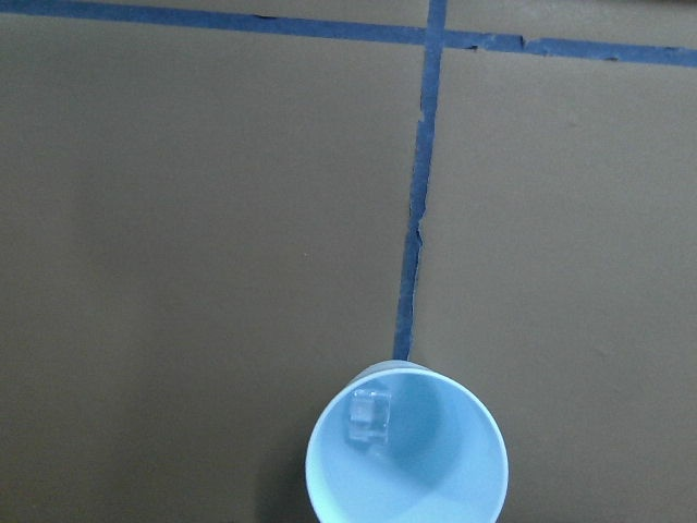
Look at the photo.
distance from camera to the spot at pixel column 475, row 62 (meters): 0.277
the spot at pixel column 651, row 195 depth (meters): 0.271
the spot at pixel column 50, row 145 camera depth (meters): 0.284
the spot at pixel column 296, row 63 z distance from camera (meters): 0.280
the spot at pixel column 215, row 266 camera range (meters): 0.279
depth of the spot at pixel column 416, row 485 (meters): 0.244
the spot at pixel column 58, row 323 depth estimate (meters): 0.282
